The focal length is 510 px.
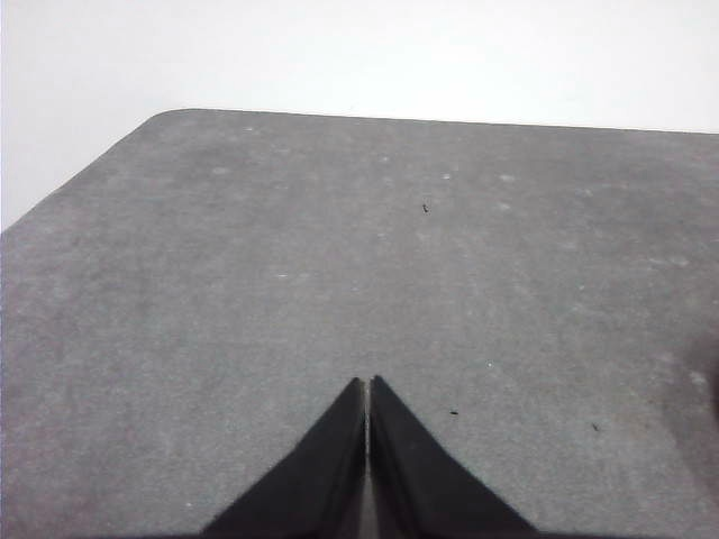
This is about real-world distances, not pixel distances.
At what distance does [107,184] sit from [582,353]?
0.451 metres

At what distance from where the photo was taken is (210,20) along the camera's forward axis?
2.144 ft

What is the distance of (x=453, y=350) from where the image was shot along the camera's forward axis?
0.315 metres

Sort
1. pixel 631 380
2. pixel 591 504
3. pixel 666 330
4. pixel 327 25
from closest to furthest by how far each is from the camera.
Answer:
pixel 591 504
pixel 631 380
pixel 666 330
pixel 327 25

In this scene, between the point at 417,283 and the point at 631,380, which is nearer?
the point at 631,380

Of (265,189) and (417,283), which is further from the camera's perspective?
(265,189)

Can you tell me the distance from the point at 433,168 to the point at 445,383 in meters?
0.331

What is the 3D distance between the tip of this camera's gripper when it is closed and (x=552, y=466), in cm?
16.5

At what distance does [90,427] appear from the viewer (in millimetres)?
257

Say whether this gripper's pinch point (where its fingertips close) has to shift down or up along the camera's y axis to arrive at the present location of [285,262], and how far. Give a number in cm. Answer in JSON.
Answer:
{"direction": "up", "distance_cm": 3.6}

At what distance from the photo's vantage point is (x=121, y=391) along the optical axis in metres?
0.278

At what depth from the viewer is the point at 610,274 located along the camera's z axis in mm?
396

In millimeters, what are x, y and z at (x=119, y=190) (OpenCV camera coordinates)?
(-238, -77, 492)

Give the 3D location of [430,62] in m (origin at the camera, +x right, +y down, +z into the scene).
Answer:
(0.083, -0.276, 0.678)

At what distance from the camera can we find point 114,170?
1.751ft

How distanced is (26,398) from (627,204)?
513 mm

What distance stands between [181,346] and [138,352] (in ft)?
0.079

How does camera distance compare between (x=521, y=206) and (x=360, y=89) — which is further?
(x=360, y=89)

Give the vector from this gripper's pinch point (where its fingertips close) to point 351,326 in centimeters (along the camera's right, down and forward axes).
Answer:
(-1.2, 0.7, 20.8)

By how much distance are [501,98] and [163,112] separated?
46.3 cm

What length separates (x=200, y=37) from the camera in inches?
26.14

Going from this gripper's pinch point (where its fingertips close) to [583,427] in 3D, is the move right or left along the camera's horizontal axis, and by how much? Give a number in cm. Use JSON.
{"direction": "right", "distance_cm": 11.2}

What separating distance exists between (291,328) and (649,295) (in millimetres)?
259

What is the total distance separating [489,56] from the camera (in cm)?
67.4

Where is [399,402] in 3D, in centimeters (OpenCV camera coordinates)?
(0.6, 2.7, 10.5)

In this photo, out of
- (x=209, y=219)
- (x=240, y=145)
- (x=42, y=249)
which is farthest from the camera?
(x=240, y=145)

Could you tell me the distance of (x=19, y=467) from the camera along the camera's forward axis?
0.236m
